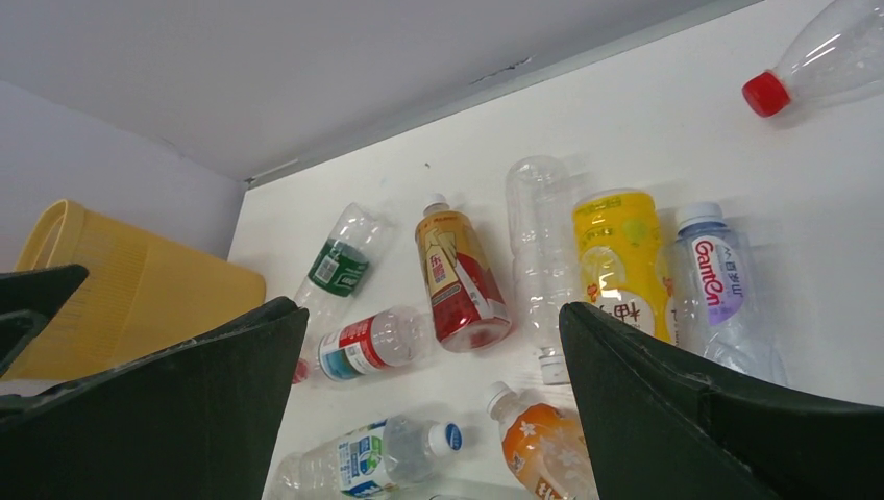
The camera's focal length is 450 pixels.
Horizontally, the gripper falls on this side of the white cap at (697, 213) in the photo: left
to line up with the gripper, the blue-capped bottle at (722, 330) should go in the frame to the left.
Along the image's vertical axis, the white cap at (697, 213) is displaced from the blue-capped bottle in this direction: up.
